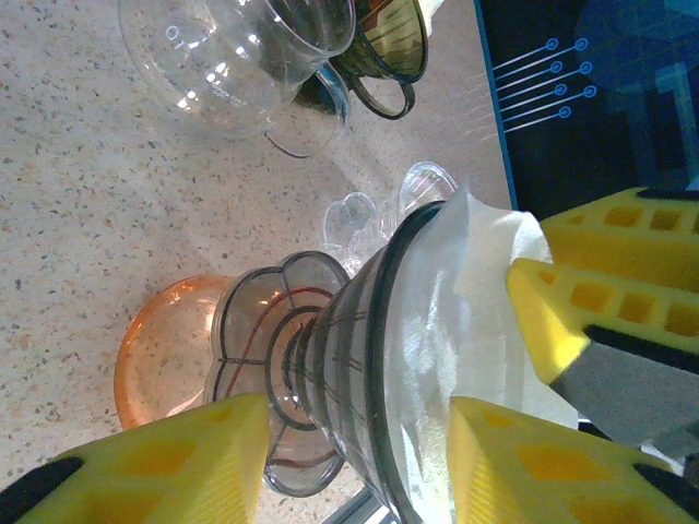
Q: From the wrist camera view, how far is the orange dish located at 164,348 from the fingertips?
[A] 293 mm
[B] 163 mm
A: [B] 163 mm
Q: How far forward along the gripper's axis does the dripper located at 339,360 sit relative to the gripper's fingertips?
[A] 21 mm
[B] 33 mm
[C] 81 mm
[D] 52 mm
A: [A] 21 mm
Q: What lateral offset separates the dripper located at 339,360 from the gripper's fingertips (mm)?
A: left: 4 mm
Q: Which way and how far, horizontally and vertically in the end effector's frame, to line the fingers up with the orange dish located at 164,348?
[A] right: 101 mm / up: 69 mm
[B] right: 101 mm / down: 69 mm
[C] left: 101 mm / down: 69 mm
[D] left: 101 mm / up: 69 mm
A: [C] left: 101 mm / down: 69 mm
